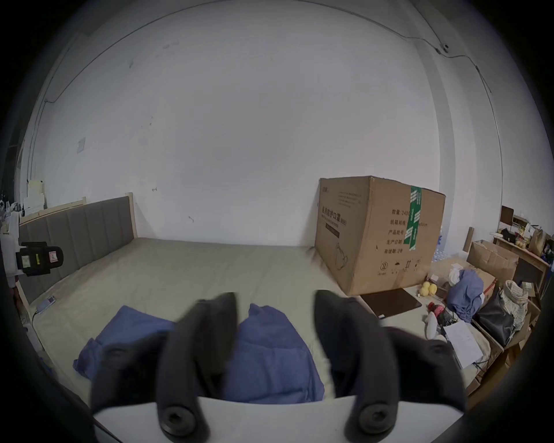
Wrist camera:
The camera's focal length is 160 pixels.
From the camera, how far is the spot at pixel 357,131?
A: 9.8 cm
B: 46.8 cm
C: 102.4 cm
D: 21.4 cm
C

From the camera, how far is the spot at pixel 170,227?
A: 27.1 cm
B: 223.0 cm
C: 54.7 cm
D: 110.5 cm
D

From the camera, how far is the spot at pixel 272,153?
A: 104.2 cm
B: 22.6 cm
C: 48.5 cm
A

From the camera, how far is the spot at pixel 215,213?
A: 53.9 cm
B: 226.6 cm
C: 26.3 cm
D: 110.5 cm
D

